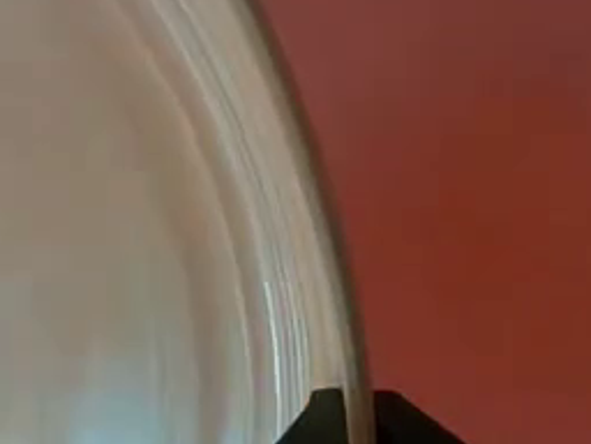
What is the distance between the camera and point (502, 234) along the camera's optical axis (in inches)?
9.82

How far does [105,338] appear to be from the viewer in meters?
0.13

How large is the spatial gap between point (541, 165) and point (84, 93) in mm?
163

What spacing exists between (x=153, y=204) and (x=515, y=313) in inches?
6.19

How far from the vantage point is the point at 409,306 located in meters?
0.27

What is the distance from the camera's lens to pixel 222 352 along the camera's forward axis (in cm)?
12.5

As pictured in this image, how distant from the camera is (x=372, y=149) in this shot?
276 mm

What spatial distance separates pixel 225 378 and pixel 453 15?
0.586ft

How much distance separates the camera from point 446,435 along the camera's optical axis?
87 mm

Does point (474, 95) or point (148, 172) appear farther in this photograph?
point (474, 95)

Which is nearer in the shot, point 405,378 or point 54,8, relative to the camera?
point 54,8

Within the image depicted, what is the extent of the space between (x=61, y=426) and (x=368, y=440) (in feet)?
0.25

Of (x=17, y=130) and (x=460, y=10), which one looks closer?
(x=17, y=130)

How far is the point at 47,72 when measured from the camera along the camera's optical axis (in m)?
0.13

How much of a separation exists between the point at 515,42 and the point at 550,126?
0.03 metres

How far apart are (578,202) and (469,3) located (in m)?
0.08

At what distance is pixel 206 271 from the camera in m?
0.12

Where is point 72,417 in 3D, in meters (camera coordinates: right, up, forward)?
(-0.042, -0.037, 0.138)

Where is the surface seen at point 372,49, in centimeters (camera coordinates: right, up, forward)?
(2.8, 6.1, 27.8)

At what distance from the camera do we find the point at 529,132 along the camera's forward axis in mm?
246

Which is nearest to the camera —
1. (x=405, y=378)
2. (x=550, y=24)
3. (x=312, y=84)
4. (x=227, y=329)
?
(x=227, y=329)

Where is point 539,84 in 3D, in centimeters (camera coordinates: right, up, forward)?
(7.8, 4.4, 24.5)

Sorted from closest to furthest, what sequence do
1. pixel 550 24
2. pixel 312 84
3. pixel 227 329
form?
pixel 227 329, pixel 550 24, pixel 312 84
